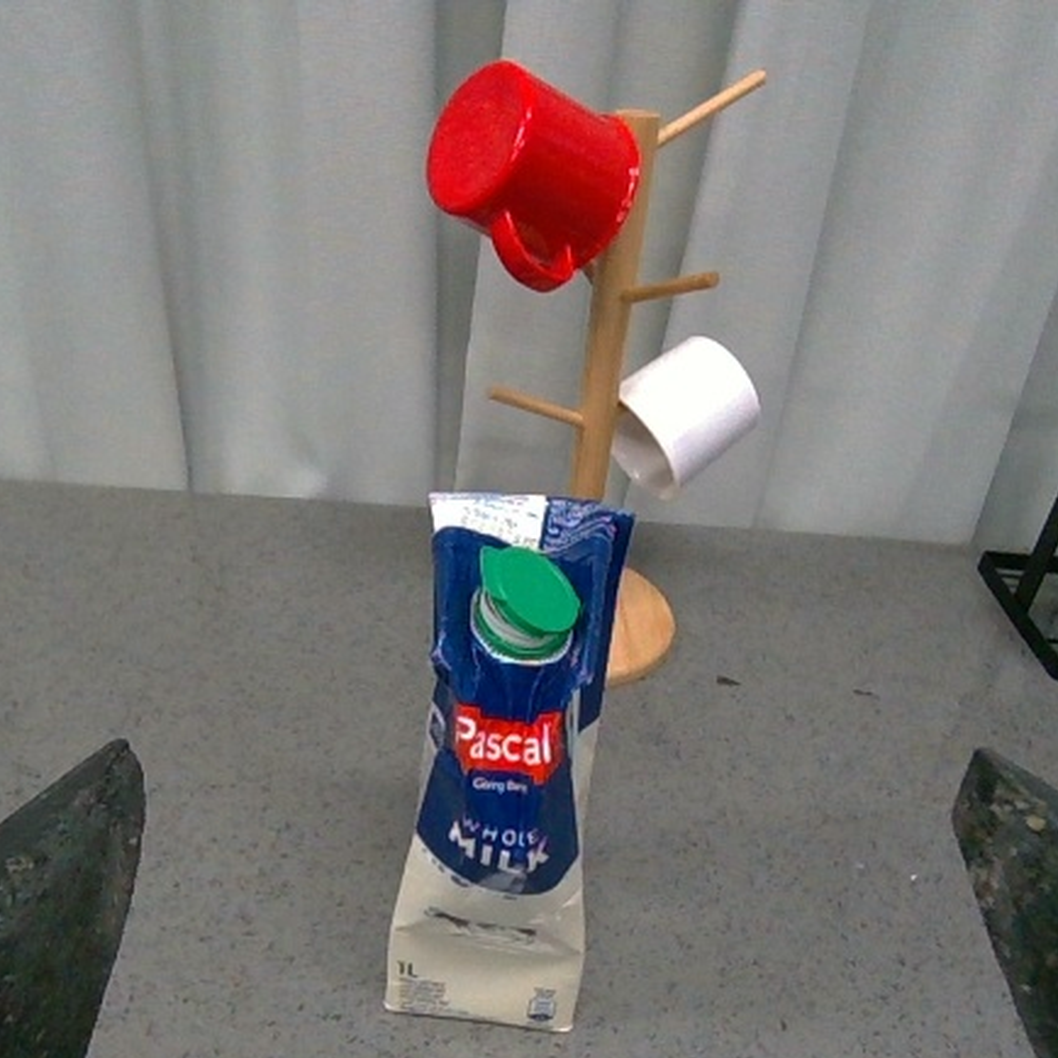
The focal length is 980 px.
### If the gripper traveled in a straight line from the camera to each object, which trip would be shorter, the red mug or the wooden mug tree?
the red mug

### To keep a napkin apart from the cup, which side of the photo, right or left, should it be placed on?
left

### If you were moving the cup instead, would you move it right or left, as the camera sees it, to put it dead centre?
left

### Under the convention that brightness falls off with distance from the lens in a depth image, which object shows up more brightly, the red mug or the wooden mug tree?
the red mug

